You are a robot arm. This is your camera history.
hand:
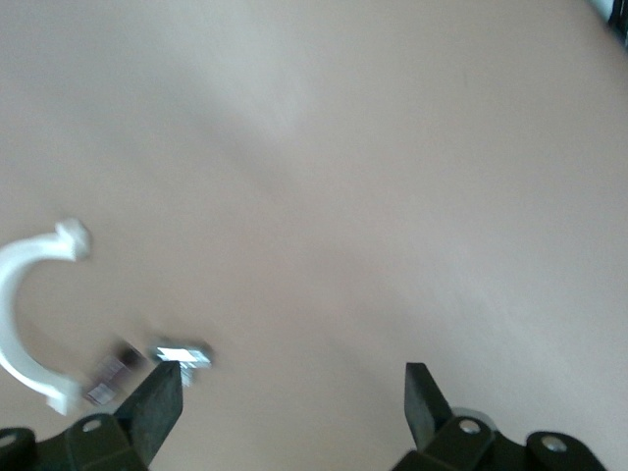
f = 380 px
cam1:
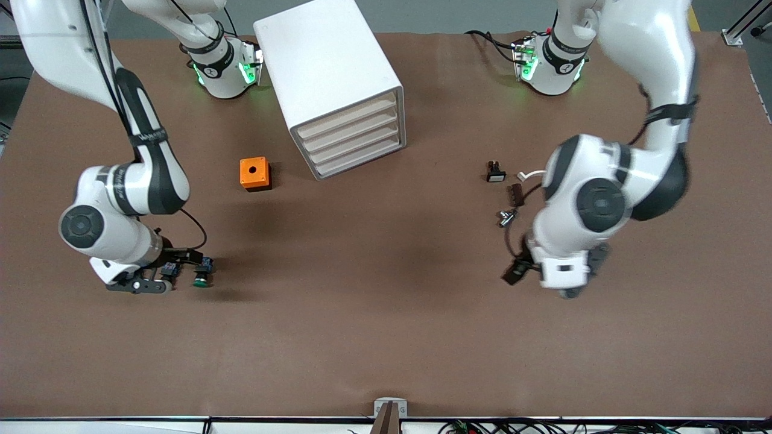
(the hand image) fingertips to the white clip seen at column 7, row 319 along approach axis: 239 millimeters
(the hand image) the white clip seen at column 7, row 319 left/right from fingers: left by 325 millimeters
